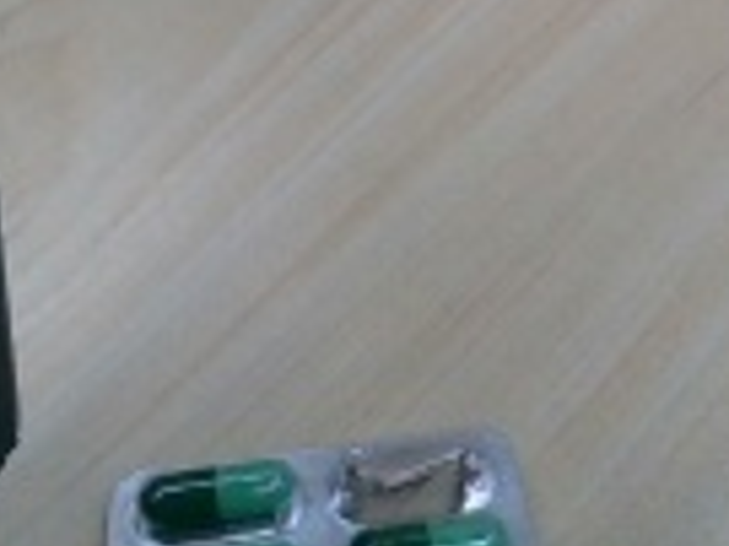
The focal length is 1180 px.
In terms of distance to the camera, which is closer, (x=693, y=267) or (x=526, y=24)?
(x=693, y=267)

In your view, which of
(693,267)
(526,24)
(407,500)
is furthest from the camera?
(526,24)

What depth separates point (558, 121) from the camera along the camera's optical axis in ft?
0.655

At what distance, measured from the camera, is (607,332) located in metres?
0.183

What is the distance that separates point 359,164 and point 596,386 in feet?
0.173

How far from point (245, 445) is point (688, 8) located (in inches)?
4.42

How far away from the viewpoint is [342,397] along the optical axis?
17.8cm

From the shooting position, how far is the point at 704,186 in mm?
194

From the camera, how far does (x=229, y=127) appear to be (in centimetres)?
19.7

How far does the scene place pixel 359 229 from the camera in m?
0.190

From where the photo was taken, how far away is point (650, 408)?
17.8 cm

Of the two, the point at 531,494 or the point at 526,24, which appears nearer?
the point at 531,494

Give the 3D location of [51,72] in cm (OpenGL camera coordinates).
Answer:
(-5.4, 3.5, -20.2)

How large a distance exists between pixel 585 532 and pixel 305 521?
0.131 ft

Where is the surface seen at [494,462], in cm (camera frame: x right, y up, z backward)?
(1.9, -2.7, -17.0)

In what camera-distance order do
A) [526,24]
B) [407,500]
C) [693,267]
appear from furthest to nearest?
[526,24], [693,267], [407,500]

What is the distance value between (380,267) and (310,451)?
32 millimetres

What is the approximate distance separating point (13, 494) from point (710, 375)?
104mm

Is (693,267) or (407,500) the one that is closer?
(407,500)

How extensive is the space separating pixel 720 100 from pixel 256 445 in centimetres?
9.9

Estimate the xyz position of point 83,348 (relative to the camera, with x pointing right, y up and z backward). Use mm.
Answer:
(-42, -11, -180)

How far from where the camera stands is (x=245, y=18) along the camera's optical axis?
20.7 centimetres

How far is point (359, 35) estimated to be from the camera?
206mm
